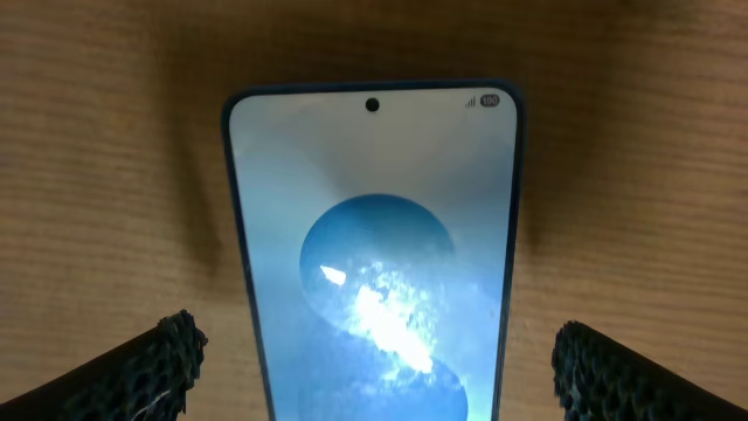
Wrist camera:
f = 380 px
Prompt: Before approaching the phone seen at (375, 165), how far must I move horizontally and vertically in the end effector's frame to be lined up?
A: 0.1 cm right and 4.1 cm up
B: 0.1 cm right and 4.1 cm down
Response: A

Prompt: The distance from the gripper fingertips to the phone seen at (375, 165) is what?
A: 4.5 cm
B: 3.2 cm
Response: A

